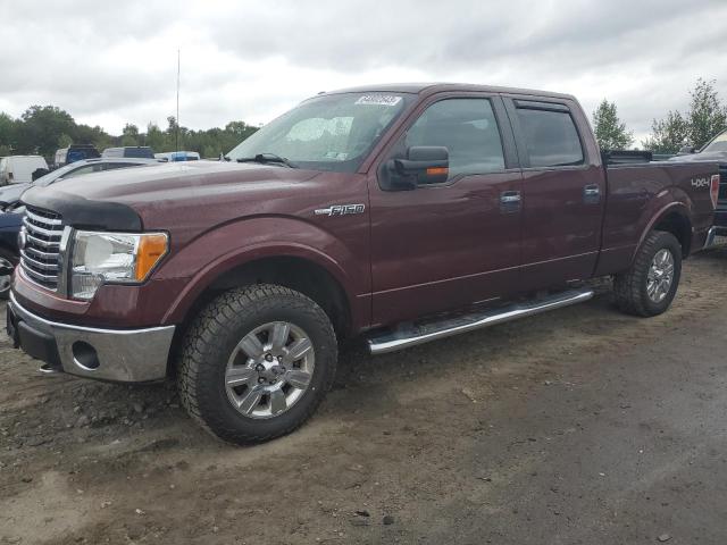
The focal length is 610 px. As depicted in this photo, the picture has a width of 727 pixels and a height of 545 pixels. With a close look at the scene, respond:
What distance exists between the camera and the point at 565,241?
15.2ft

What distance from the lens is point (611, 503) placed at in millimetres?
2701

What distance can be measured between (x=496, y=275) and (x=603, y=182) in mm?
1418

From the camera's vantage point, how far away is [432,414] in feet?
11.9

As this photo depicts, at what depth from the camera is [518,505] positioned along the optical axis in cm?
269

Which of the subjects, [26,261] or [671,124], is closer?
[26,261]

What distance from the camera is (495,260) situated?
4172 mm

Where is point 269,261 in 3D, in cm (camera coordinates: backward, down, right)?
(-331, -6, -51)

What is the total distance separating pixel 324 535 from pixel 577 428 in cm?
166

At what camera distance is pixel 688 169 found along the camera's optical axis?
5715mm

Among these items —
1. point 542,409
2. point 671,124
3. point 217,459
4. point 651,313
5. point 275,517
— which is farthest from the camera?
point 671,124

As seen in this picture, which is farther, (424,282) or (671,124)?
(671,124)

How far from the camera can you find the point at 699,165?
19.4ft

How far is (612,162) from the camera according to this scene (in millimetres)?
5348

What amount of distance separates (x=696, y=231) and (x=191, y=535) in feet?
17.8

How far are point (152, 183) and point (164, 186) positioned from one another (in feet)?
0.25

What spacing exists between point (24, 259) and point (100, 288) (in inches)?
33.3

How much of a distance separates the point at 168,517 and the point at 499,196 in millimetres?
2766

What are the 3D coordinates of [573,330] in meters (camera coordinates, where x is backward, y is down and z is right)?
(-5.34, 0.51, 1.82)

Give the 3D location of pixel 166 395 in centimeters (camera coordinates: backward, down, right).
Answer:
(-386, 77, -124)

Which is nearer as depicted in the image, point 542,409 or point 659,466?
point 659,466

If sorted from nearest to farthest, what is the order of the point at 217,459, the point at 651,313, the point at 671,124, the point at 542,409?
the point at 217,459 → the point at 542,409 → the point at 651,313 → the point at 671,124

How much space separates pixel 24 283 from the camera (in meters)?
3.21
